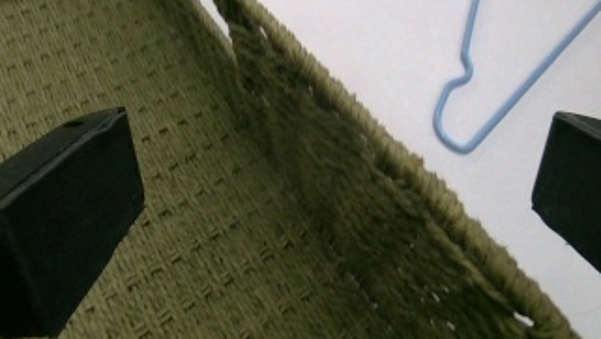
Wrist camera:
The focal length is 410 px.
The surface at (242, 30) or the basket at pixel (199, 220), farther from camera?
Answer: The basket at pixel (199, 220) is the more distant one.
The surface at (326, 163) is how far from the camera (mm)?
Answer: About 154 mm from the camera.
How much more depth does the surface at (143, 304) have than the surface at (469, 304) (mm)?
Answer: 87 mm behind.
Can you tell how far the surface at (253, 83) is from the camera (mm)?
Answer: The surface at (253, 83) sits about 182 mm away.
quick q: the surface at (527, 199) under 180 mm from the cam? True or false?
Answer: False.
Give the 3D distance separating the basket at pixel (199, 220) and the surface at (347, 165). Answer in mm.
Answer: roughly 113 mm
